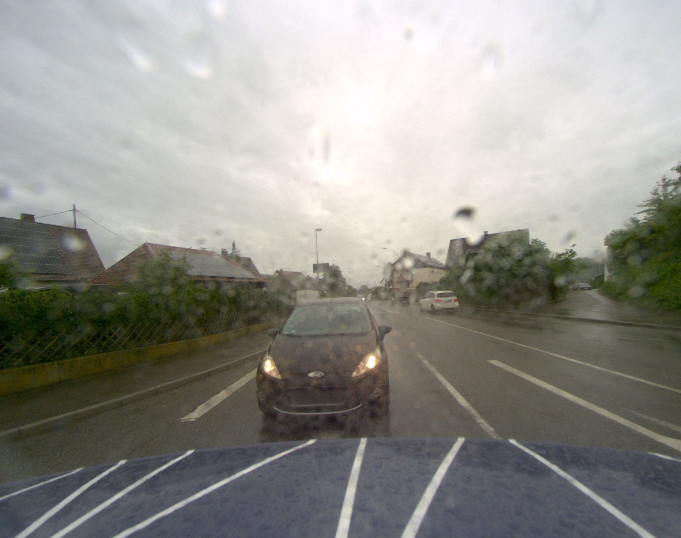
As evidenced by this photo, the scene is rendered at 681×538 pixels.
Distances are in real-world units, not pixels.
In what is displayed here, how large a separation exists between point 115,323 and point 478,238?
135ft

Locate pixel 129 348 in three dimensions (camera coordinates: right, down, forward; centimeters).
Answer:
(-467, 182, 678)

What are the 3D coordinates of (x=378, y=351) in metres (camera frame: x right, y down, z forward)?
(0.56, 1.18, 3.98)

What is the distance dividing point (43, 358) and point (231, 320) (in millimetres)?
4642

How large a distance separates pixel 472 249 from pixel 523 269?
1853 centimetres

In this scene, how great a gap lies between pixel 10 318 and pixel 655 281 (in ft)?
76.2

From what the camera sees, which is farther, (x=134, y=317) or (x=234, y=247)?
(x=234, y=247)

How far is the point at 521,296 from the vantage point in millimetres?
19681

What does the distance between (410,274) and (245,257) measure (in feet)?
122

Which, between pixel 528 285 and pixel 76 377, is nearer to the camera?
pixel 76 377

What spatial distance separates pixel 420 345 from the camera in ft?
27.9

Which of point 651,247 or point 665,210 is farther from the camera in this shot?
point 651,247

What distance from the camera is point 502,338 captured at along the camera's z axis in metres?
8.96

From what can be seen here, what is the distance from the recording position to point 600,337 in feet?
26.9

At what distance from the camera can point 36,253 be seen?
77.4 ft

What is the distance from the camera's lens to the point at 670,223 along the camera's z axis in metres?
13.4

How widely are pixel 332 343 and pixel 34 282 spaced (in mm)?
10452

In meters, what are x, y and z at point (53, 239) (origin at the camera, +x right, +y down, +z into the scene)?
(-22.71, -2.19, 25.49)

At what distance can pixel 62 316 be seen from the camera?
6260mm

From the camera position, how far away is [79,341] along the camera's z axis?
20.1ft

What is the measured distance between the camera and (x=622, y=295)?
16.4 meters

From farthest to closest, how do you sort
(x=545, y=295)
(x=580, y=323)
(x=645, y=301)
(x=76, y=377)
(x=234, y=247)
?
(x=234, y=247) > (x=545, y=295) > (x=645, y=301) > (x=580, y=323) > (x=76, y=377)

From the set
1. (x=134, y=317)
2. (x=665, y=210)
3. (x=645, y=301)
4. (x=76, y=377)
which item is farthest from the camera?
(x=665, y=210)
